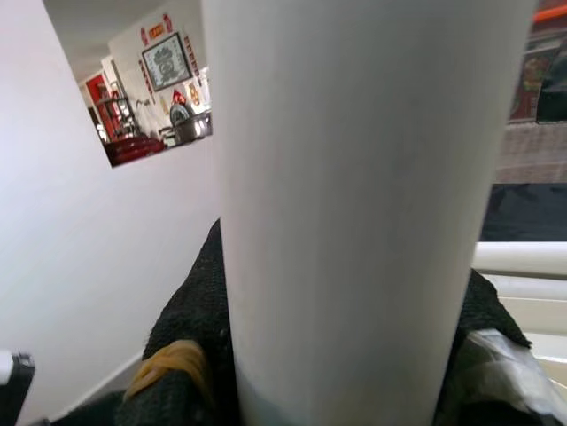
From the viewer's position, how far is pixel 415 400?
60mm

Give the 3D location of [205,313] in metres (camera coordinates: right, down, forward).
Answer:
(-0.014, 0.019, 0.063)

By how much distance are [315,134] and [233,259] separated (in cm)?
2.6

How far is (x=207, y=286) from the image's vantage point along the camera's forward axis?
6.8 centimetres

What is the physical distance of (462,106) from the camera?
0.163 ft

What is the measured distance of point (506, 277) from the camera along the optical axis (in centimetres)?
40.0

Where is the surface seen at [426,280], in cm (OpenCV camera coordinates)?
(2.3, 1.2, 5.8)

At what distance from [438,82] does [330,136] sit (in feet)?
0.05

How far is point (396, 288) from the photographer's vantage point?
0.06 m

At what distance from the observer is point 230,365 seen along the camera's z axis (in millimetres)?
61

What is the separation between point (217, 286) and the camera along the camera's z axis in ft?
0.22

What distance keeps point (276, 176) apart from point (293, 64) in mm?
16

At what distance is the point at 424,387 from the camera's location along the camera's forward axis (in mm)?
61

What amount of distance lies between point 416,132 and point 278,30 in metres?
0.02

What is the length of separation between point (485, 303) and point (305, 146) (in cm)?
4.9

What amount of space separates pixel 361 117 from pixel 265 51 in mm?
16

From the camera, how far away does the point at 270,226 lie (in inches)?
2.25

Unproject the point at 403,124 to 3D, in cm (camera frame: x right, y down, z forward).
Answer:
(1.7, -1.2, 5.0)
